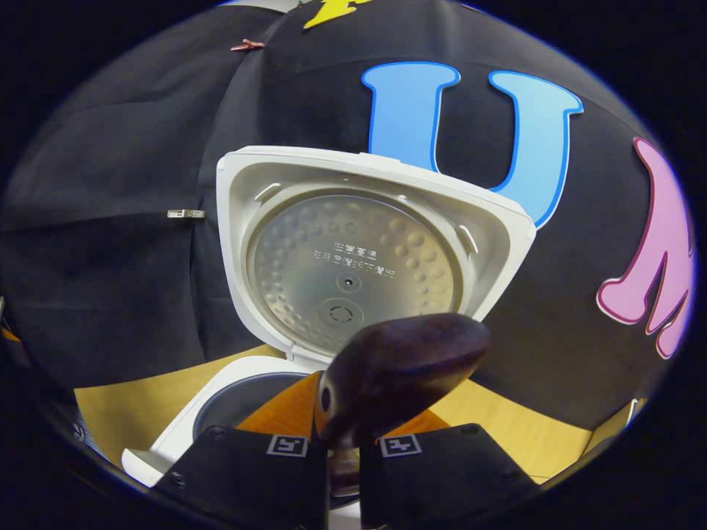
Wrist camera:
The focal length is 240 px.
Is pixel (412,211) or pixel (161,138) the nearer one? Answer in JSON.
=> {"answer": "pixel (412,211)"}
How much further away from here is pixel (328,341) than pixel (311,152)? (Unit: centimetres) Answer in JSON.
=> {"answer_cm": 9.3}
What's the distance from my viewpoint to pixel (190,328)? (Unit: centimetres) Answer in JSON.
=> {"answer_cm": 57.6}
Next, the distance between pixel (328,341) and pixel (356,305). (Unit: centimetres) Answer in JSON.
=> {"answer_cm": 6.3}
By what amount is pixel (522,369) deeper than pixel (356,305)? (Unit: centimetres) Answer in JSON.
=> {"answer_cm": 12.9}
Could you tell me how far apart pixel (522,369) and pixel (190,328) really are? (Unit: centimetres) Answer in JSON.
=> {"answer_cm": 85.8}
